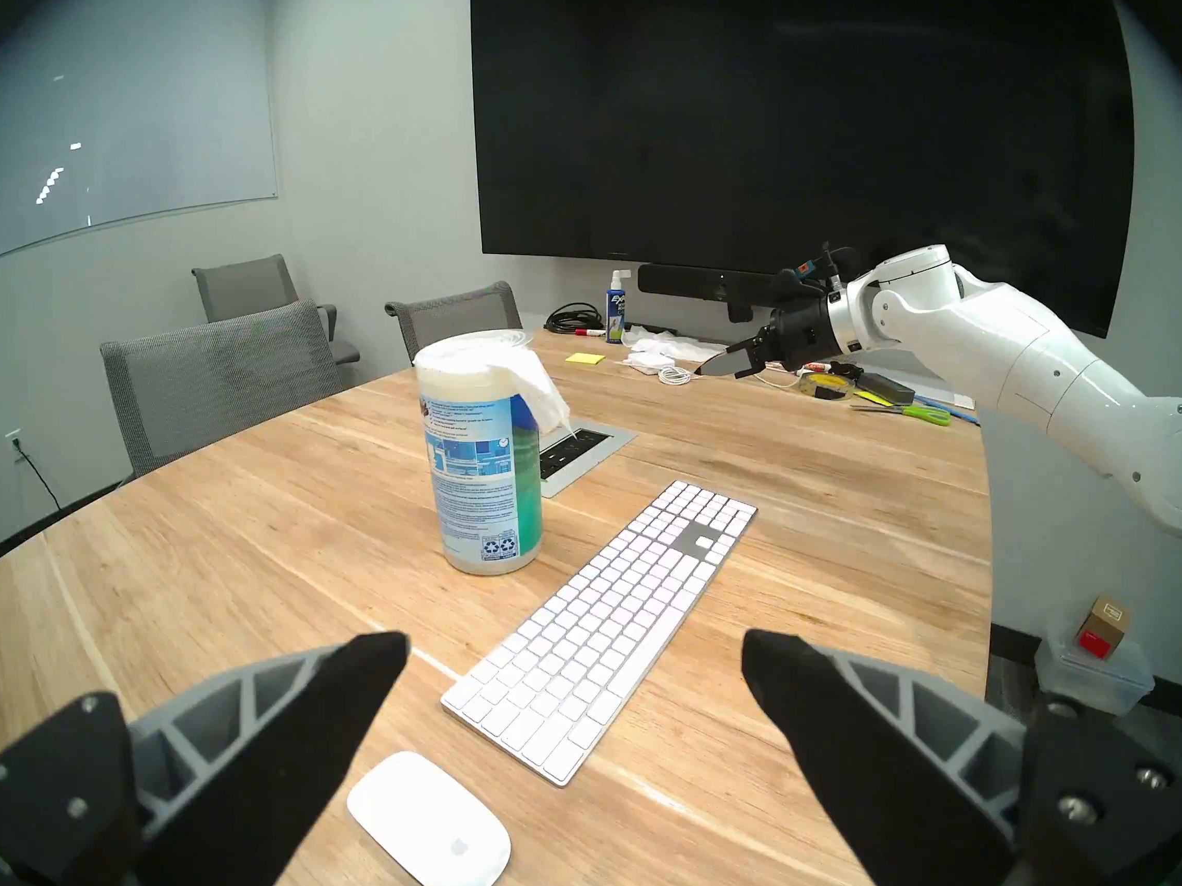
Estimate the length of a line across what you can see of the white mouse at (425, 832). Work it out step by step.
Actual size ≈ 5.7 cm
Edge pixels: (397, 862), (467, 790)
Size in pixels = √((467 - 397)² + (862 - 790)²) = 100 px
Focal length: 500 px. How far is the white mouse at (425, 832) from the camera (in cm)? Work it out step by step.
Distance from the camera = focal length · actual size / size in pixels = 500 · 5.7 / 100 = 28.5 cm
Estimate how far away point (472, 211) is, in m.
1.660
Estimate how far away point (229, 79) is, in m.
1.734
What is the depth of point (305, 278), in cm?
230.3
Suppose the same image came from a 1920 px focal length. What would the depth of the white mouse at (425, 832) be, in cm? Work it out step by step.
Distance from the camera = focal length · actual size / size in pixels = 1920 · 5.7 / 100 = 109.4 cm
